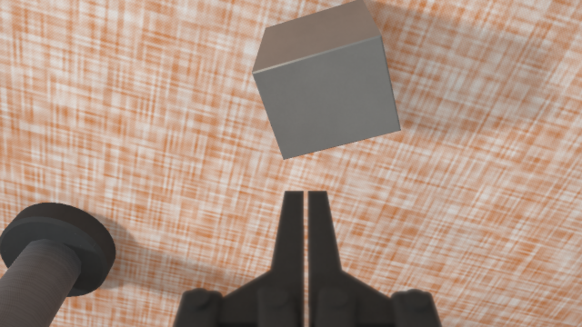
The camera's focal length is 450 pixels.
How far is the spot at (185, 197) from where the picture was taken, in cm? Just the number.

37.0

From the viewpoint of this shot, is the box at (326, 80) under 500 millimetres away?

yes

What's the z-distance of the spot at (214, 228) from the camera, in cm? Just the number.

38.6

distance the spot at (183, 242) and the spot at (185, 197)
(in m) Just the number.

0.048

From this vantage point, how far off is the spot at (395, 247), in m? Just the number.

0.390

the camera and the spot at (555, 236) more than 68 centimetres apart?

no

